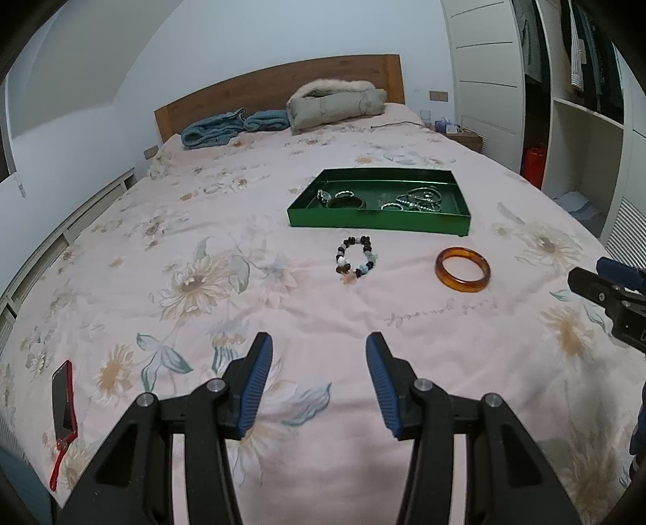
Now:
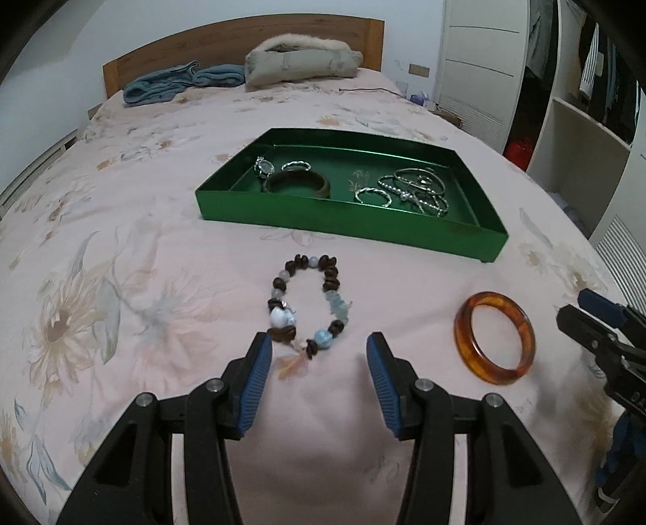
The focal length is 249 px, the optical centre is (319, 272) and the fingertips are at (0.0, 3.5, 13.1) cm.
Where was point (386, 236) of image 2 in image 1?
[400, 227]
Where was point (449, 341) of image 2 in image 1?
[431, 271]
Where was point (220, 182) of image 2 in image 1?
[299, 205]
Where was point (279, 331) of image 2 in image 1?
[342, 267]
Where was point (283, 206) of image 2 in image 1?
[338, 215]
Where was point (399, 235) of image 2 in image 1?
[407, 226]
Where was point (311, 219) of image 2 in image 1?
[355, 221]
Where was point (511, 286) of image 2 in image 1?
[478, 246]
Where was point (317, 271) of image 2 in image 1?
[360, 244]
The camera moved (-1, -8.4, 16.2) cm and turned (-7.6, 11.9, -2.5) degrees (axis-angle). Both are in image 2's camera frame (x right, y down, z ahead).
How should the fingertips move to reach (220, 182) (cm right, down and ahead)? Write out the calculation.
In image 1: (299, 205)
Lens distortion: too large to triangulate
Depth by eye ~ 24.7 cm
Right of the camera ~ -11.0 cm
Down from the camera ~ -9.9 cm
From the fingertips = (right, down, depth) - fingertips = (-11.0, -9.9, 24.7) - (0.0, 3.5, 13.1) = (-11.0, -13.4, 11.6) cm
Between the fingers? no
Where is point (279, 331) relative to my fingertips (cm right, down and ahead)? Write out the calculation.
In image 1: (342, 267)
Lens distortion: small
With the camera's turn undone = (342, 267) rotated by (7.6, -11.9, 2.5) degrees = (291, 233)
Disparity in y = 233 - 331 = -98 px
Pixels from centre = 233 - 272 = -39 px
Depth = (focal length * move down - pixels from centre * move ahead) / disparity = (249 * (-8.4) - (-39) * 16.2) / (-98) = (-2091.6 - (-631.8)) / (-98) = -1459.8 / (-98) = 14.9 cm
Right of the camera ~ -2.5 cm
Down from the camera ~ 3.7 cm
From the fingertips = (right, down, depth) - fingertips = (-2.5, 3.7, 14.9) - (0.0, 3.5, 13.1) = (-2.5, 0.2, 1.8) cm
Between the fingers? no
